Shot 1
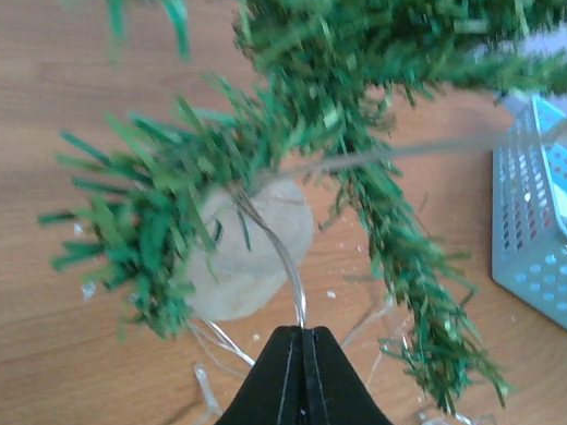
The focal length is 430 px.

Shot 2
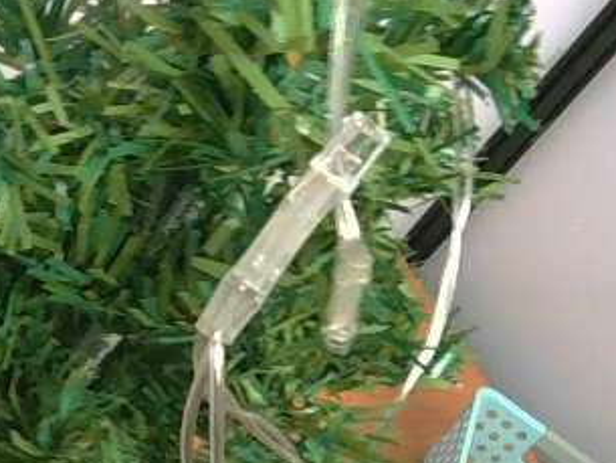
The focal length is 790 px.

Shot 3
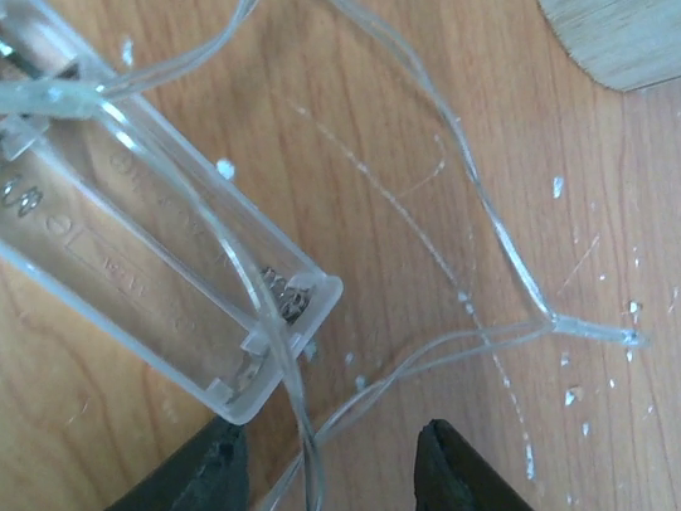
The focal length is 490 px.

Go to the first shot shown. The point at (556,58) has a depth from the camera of 15.9 cm.
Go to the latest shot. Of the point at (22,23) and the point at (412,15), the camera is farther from the point at (412,15).
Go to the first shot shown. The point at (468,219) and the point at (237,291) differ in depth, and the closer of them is the point at (237,291).
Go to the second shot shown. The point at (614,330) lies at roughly 81.5 cm from the camera.
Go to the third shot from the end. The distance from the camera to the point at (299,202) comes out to 26.2 cm.
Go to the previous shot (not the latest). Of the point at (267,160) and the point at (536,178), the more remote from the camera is the point at (536,178).
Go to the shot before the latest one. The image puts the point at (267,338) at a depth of 15.2 cm.
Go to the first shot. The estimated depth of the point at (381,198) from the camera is 15.0 cm.
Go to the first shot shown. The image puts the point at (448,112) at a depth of 58.1 cm.
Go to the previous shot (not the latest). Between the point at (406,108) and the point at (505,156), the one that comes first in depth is the point at (406,108).
